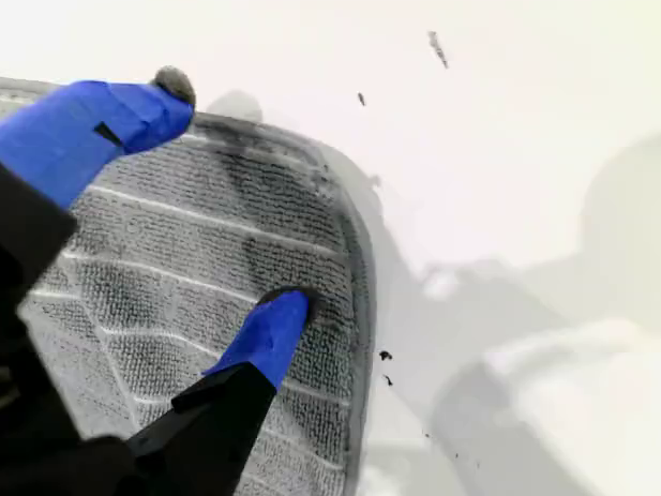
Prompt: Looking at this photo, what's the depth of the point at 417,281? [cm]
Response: Maybe 12.9 cm.

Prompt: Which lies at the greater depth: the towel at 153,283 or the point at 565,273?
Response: That would be the towel at 153,283.

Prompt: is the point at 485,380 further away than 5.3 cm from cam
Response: Yes.

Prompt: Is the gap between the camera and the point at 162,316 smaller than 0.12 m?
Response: No.

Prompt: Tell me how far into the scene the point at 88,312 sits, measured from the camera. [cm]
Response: It's about 16.7 cm away.

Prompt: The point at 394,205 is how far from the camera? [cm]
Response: Its depth is about 12.5 cm.

